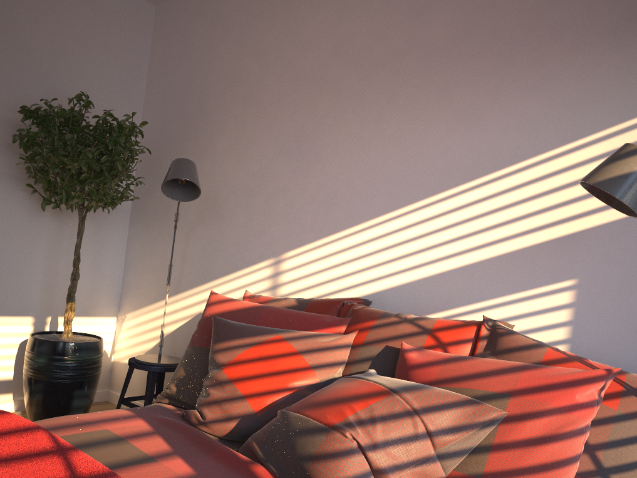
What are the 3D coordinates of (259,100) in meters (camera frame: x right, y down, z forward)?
(-0.35, -0.83, 3.37)

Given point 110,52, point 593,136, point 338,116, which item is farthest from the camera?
point 110,52

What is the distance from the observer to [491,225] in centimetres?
239

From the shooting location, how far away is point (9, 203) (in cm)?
343

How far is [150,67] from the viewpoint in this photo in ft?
13.5

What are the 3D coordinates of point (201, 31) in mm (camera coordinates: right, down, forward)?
(-785, -1391, 3799)

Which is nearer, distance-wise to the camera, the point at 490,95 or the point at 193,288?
the point at 490,95

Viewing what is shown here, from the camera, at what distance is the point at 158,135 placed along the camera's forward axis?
156 inches

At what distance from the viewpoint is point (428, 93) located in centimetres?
266

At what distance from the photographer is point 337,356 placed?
215 centimetres

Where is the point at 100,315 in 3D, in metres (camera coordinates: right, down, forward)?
(-1.56, 0.55, 3.93)

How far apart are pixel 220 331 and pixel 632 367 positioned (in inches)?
61.9

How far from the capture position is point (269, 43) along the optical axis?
11.1 feet

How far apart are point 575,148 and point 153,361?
2431 millimetres

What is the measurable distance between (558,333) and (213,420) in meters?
1.36

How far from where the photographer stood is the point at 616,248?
6.84 feet

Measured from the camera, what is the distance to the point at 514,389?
1650 millimetres

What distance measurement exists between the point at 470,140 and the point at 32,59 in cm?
273

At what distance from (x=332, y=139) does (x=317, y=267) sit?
2.25 ft

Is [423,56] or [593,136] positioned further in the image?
[423,56]

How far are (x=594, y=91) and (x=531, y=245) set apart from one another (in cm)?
64

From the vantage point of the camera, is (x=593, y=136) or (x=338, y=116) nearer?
(x=593, y=136)

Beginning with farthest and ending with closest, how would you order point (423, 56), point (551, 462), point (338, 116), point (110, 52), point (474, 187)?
point (110, 52) → point (338, 116) → point (423, 56) → point (474, 187) → point (551, 462)
